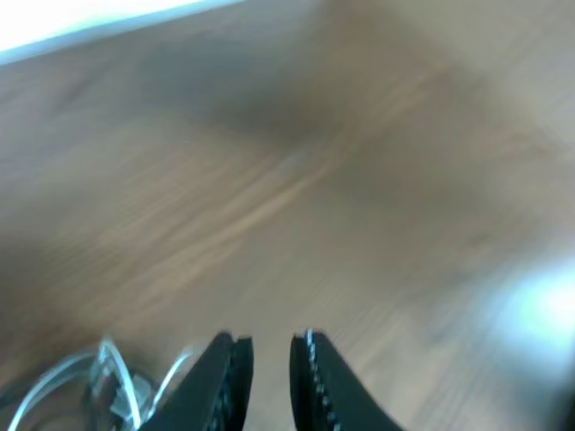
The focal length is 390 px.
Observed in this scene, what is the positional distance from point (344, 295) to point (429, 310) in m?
0.107

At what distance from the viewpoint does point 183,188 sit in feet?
1.370

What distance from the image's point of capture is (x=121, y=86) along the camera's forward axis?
465 mm

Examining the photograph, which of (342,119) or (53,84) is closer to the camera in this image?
(53,84)

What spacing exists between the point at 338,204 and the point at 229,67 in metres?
0.258

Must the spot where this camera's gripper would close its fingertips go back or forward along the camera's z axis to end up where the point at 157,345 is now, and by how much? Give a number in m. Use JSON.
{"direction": "forward", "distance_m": 0.228}

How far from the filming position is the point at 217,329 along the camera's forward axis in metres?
0.348

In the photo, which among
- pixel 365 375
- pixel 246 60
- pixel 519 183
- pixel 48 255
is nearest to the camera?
pixel 48 255

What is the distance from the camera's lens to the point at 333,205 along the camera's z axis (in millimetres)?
482

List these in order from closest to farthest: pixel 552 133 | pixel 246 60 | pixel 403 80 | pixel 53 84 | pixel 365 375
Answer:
pixel 365 375 < pixel 53 84 < pixel 246 60 < pixel 403 80 < pixel 552 133

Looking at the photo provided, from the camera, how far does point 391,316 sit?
0.423 m

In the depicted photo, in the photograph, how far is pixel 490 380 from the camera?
0.425 m

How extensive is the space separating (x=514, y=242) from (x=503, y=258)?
0.044 m

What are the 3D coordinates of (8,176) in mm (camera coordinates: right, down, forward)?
(-264, -37, 355)

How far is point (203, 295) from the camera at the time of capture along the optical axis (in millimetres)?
361

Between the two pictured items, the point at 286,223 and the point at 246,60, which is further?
the point at 246,60

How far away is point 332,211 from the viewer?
0.476 meters

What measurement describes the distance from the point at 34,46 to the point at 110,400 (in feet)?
1.367

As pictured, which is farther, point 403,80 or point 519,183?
point 403,80

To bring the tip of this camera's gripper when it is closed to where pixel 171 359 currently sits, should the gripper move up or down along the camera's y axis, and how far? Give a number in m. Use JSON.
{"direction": "down", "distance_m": 0.087}

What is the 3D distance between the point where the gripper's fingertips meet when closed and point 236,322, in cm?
27.5

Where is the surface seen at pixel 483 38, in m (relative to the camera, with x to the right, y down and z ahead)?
(0.378, -0.342, 0.762)

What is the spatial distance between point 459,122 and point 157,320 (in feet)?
2.003

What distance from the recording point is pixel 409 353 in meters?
0.406

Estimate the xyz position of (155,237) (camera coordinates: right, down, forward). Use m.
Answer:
(-0.129, 0.022, 0.375)

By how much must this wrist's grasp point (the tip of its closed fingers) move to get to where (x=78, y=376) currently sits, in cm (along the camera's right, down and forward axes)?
(-15.6, 9.0, 19.5)

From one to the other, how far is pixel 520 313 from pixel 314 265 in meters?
0.282
